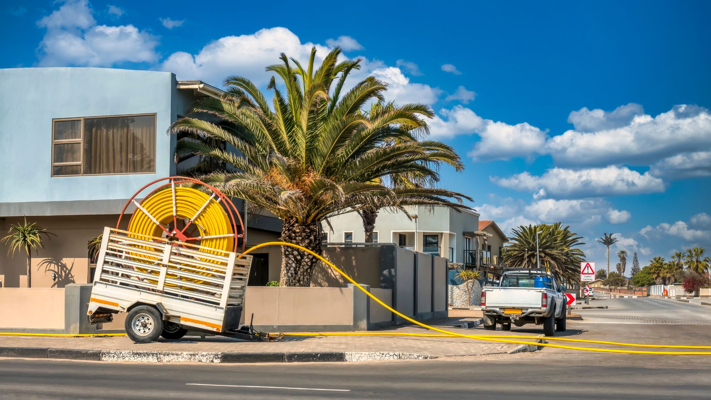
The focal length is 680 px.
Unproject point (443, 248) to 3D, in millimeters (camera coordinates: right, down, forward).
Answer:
(6903, 3793, 53750)

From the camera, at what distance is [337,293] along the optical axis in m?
17.0

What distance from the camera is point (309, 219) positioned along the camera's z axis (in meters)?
18.0

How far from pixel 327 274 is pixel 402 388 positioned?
12.3 metres

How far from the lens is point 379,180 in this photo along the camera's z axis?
2530cm

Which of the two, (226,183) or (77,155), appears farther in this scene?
(77,155)

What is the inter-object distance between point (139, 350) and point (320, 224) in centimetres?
748

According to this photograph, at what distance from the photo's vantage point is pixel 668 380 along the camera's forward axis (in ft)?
31.3

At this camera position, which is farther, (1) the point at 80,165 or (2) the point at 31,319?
(1) the point at 80,165

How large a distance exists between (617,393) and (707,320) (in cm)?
2484

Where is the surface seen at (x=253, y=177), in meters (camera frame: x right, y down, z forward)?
(-2.52, -0.55, 16.84)

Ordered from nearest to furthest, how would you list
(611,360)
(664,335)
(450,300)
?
1. (611,360)
2. (664,335)
3. (450,300)

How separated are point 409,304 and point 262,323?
6.57m

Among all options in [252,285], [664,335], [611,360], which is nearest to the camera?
[611,360]

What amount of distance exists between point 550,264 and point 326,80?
53.3 metres

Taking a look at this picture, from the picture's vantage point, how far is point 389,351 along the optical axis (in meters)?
12.5

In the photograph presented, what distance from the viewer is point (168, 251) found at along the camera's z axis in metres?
13.2

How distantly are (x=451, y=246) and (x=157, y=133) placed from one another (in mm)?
38383

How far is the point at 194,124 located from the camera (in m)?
17.5

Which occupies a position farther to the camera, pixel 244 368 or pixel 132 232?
pixel 132 232

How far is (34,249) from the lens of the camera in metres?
20.8

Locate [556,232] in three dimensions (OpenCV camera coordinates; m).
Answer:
(20.52, 3.27, 69.81)

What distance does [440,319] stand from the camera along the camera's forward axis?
25.1 metres
